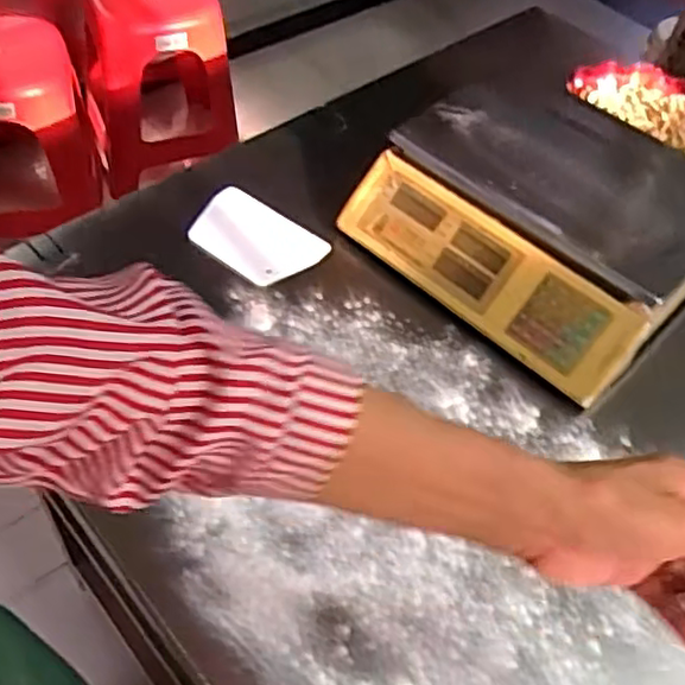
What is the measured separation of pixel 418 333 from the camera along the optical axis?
82.8 centimetres

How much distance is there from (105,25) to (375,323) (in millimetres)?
1476

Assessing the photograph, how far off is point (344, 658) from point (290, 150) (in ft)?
2.220

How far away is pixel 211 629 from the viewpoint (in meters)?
0.606

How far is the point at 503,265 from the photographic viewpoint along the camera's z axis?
809mm

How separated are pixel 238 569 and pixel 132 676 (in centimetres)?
73.4

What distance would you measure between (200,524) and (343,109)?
0.665 m

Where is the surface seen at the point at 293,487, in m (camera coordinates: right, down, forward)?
(-0.025, 0.072, 0.385)

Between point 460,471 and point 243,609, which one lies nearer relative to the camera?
point 460,471

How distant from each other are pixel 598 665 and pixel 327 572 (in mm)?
226

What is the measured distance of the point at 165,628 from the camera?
61.0cm

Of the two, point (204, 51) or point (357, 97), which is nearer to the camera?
point (357, 97)

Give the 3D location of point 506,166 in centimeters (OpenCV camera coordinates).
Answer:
(18.1, -19.7, 85.9)

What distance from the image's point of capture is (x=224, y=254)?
870 millimetres

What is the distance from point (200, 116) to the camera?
2.424 metres

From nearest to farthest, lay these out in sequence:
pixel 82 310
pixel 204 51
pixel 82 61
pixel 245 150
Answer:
pixel 82 310 → pixel 245 150 → pixel 204 51 → pixel 82 61

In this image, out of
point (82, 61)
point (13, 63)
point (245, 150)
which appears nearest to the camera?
point (245, 150)

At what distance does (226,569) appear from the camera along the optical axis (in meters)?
0.633

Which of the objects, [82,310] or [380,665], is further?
[380,665]

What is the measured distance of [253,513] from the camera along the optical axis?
67.3cm

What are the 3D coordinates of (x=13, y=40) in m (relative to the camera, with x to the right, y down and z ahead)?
(-0.757, -0.694, 1.683)

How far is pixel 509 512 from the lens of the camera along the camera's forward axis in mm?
368

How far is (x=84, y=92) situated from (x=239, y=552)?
74.22 inches
